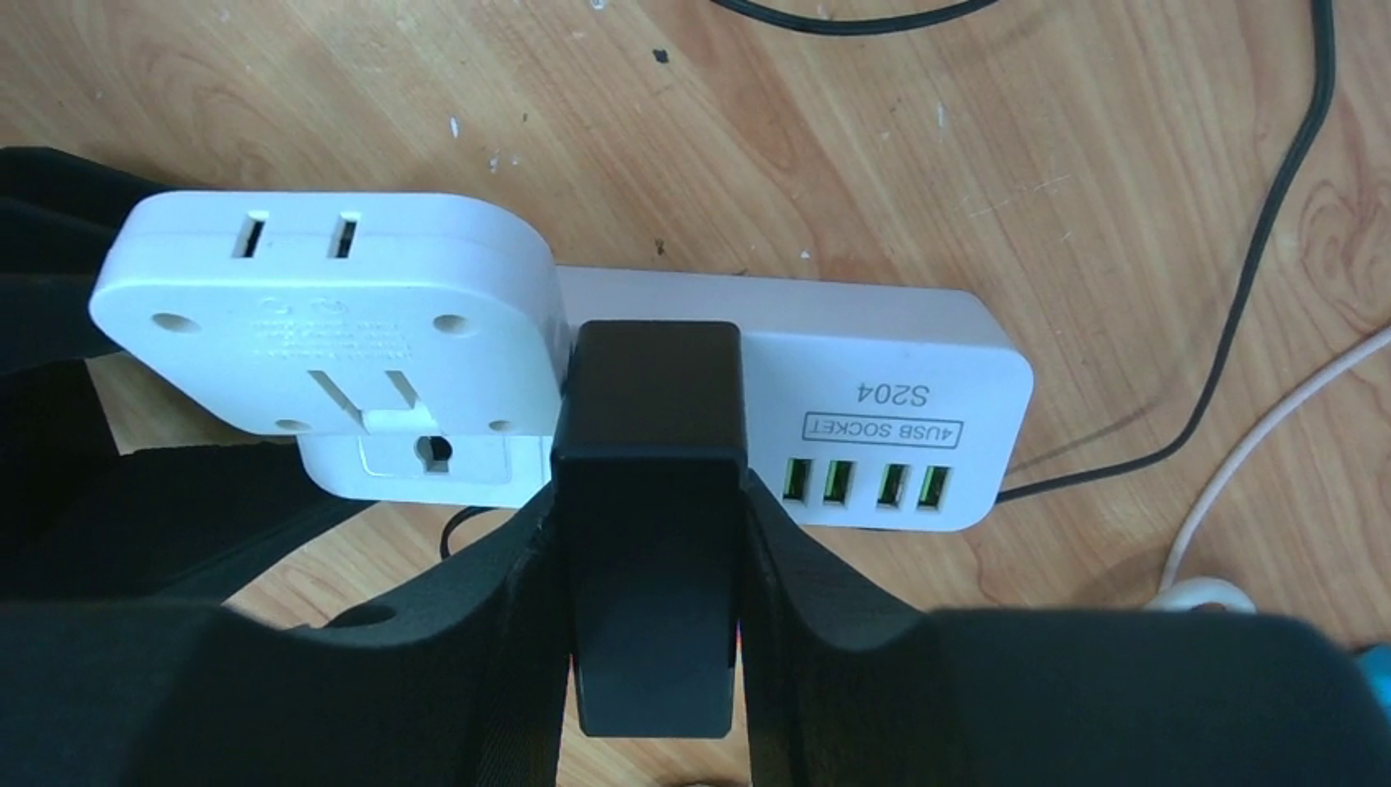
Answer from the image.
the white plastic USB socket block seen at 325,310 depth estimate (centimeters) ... 10
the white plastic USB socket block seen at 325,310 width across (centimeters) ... 6
